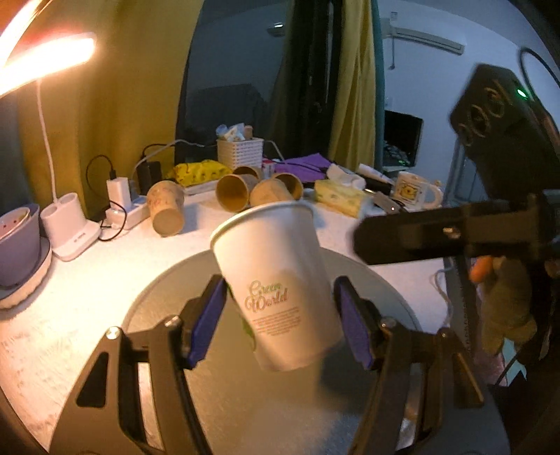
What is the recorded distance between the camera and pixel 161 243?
0.29 metres

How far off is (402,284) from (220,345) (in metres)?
0.24

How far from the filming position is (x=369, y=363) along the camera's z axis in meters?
0.06

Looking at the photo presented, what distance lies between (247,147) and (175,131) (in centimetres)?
18.3

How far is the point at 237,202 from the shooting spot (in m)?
0.41

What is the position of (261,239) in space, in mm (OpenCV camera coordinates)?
(-7, 6, 101)

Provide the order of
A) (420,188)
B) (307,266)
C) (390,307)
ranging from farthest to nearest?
(420,188) → (390,307) → (307,266)

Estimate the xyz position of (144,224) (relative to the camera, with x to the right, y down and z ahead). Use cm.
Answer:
(-23.8, -0.4, 33.3)

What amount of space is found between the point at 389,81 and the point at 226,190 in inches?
81.33

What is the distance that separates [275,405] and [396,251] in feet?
0.46

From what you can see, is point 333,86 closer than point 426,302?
No

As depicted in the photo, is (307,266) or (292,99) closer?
(307,266)

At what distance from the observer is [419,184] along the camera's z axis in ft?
1.51

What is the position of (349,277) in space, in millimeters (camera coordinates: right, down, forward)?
(93, 65, 259)

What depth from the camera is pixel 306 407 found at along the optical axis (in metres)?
0.12

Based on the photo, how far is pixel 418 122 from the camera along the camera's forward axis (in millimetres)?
1380

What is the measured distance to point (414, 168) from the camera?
1688mm

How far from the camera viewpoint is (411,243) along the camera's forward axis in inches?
2.51

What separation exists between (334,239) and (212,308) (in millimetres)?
280

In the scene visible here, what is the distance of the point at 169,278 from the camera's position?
228 mm

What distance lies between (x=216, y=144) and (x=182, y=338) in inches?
21.90

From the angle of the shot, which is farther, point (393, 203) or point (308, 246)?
point (393, 203)

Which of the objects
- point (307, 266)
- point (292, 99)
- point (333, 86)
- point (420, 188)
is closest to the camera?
point (307, 266)
